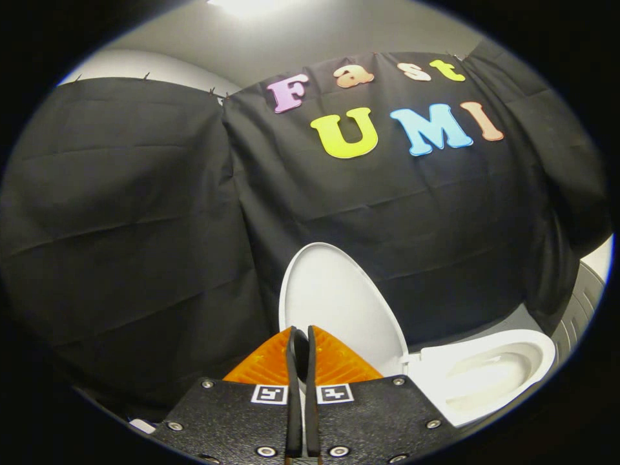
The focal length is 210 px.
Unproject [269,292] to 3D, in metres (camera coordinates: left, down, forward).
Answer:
(0.202, 0.341, 1.005)

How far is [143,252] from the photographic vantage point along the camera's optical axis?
0.57 metres

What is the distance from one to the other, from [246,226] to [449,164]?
101.8 centimetres

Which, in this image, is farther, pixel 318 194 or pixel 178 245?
pixel 318 194

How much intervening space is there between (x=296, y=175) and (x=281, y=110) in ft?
1.44

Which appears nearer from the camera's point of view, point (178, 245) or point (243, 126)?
point (178, 245)

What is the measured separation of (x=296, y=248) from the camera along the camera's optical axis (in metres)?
0.98

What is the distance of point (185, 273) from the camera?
70.4 cm

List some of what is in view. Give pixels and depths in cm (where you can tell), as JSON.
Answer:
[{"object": "open bowl", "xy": [488, 374]}, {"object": "black cloth wall", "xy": [146, 226], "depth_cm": 59.9}]

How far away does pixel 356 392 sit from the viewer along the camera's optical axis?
0.06m

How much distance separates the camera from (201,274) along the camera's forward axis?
76.3 cm

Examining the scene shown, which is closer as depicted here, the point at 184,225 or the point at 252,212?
the point at 184,225

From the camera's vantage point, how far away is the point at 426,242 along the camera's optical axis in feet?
2.70

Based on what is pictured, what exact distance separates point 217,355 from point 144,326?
35.2 centimetres

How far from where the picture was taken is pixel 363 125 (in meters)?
0.83

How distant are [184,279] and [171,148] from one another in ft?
2.10

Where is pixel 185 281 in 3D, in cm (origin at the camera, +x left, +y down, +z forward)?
(48.1, 21.0, 69.4)

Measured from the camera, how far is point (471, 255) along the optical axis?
2.516 ft
